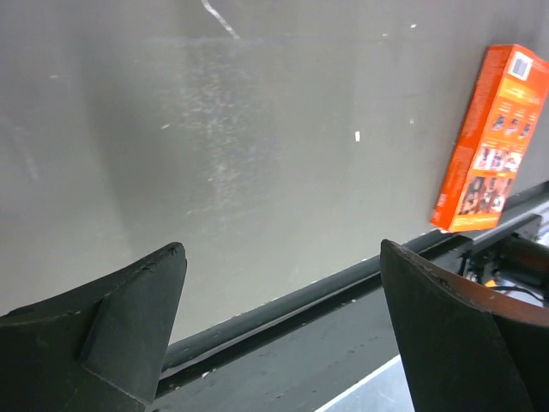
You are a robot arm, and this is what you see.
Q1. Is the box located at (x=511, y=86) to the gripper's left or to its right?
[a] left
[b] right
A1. [b]

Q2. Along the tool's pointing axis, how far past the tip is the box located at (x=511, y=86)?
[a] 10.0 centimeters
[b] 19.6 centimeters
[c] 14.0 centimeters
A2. [b]

